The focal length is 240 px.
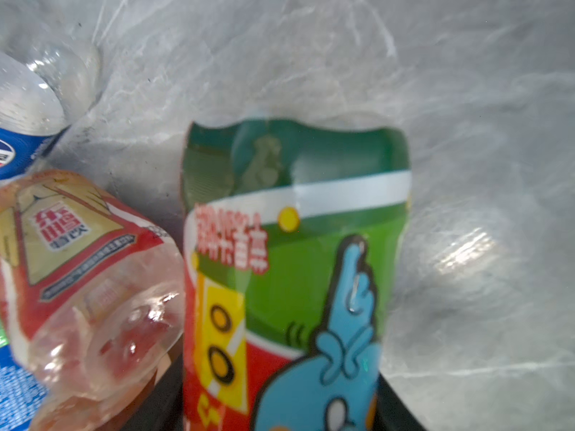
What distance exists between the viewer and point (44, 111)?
0.374 ft

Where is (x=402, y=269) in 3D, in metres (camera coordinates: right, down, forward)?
(0.050, 0.022, 0.110)

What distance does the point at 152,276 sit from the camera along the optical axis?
8.7cm

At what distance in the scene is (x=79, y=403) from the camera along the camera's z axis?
99 millimetres

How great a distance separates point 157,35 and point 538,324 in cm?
21.2

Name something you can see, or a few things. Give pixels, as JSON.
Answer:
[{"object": "green-labelled bottle", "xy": [293, 261]}]

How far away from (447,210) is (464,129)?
3.0cm

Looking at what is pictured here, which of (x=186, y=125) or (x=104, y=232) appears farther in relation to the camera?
(x=186, y=125)

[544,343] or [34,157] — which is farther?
[34,157]

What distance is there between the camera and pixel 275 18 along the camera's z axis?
0.355ft

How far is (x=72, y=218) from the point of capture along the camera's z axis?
0.09 meters

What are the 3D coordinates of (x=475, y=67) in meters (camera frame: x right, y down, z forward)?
(0.069, -0.052, 0.094)

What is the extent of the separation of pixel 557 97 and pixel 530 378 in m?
0.10

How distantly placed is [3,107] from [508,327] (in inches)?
9.40

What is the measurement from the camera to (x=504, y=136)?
0.310 feet

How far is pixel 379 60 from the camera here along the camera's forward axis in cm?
10.1

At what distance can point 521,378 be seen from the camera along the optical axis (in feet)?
0.34
